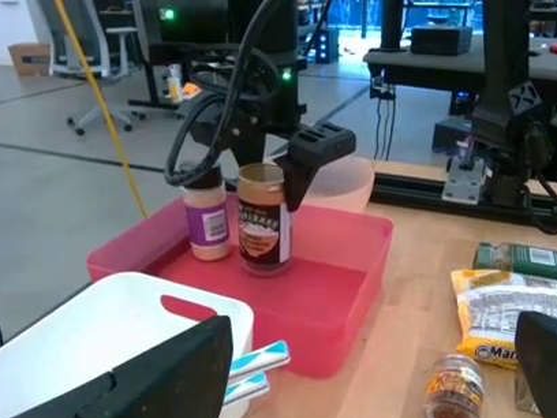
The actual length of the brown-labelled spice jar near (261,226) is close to 11 centimeters.
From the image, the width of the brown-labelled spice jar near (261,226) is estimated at 5 centimeters.
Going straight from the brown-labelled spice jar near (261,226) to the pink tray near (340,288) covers 11 centimeters.
